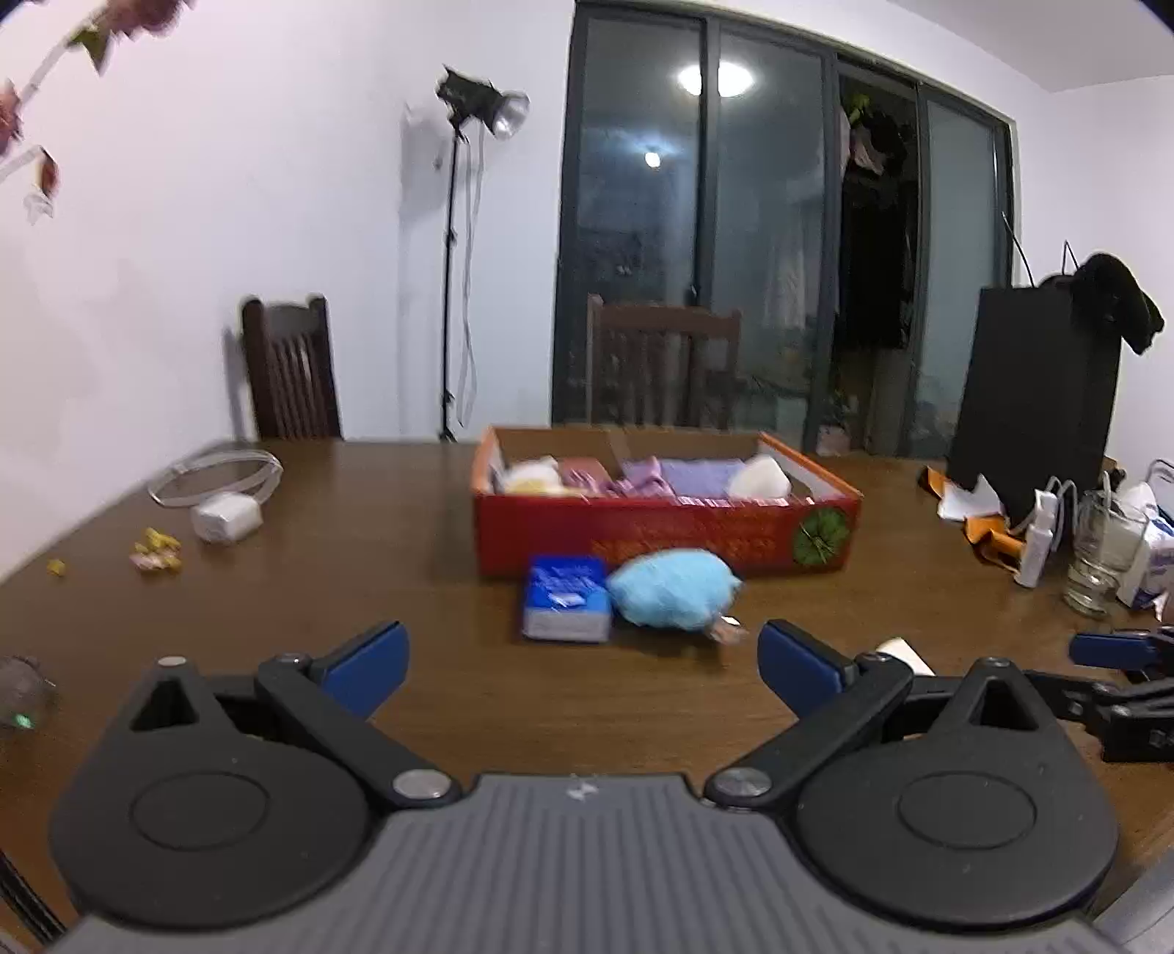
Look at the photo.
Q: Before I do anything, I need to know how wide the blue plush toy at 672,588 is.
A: 3.6 in
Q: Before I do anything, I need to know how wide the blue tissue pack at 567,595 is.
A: 2.2 in
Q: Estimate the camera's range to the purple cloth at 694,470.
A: 23.6 in
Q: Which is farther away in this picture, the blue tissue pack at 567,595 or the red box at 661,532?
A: the red box
